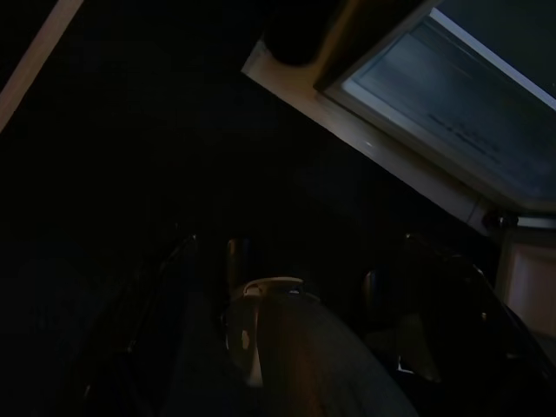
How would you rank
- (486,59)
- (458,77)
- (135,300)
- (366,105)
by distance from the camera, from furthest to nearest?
(366,105), (458,77), (486,59), (135,300)

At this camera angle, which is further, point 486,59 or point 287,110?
point 287,110

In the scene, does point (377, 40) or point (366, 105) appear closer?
point (377, 40)

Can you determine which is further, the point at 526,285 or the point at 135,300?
the point at 526,285

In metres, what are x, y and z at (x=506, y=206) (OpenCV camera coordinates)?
(0.472, 0.003, 0.729)

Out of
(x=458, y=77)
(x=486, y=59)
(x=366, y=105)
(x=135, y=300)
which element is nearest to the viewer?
(x=135, y=300)

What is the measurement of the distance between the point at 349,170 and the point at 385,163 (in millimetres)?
78

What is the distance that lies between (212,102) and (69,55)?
25.1cm

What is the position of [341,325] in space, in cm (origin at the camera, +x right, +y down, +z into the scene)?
(4.0, 7.9, 22.9)

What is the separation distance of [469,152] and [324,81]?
295mm

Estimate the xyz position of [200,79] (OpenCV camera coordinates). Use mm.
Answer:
(-148, -230, 644)

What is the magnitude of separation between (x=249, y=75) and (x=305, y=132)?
150 mm

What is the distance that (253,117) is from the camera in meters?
0.67

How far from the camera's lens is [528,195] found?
26.44 inches

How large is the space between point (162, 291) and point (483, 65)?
49.8 centimetres

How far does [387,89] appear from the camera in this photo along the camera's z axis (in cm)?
60.3

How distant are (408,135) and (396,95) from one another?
87 millimetres

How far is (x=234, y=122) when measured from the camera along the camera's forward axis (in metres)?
0.66

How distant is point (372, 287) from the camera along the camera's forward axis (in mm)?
716

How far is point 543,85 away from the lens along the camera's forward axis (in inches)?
17.96

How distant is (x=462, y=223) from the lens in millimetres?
761

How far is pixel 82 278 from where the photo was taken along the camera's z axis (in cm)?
60.4

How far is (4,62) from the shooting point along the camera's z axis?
58.0cm
